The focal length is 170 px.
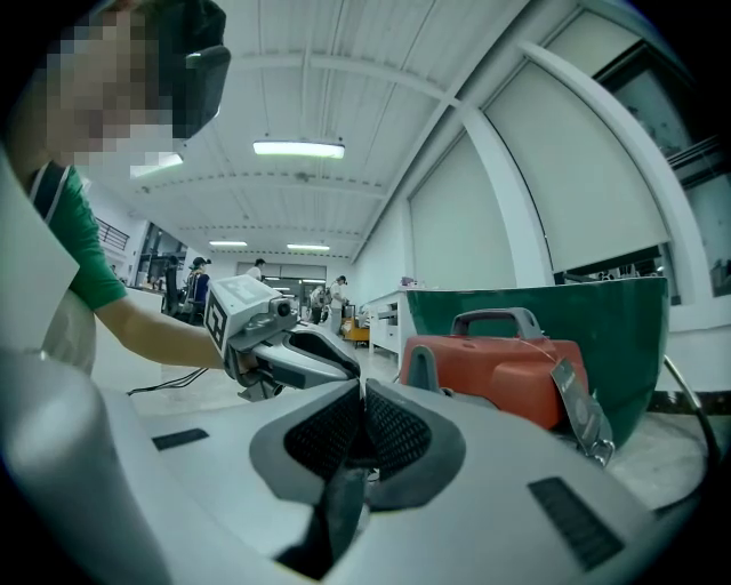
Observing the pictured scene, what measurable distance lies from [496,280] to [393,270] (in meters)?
1.807

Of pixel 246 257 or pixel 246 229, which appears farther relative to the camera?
pixel 246 257

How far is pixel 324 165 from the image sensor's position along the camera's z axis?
7.734 feet

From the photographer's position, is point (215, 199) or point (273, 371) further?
point (215, 199)

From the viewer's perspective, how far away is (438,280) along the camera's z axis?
1995 millimetres

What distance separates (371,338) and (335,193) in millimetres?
2790

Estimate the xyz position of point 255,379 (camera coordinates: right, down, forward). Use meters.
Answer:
(-0.132, 0.102, 0.177)

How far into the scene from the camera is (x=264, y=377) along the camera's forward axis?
0.182 m

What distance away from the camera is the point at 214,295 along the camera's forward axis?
16.6cm

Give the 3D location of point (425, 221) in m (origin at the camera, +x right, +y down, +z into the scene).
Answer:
(0.878, -1.064, 2.279)

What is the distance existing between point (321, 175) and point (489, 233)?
271.6cm

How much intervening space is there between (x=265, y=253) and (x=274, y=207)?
2.142 meters

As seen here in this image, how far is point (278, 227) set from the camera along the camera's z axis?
4.266 m

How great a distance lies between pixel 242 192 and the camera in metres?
2.714

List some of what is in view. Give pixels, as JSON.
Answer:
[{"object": "red plastic vacuum cleaner", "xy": [503, 347]}, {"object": "tag", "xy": [576, 411]}]

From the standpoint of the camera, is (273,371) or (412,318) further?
(412,318)

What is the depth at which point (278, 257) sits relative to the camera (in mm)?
5142

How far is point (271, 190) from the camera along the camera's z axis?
2811 millimetres
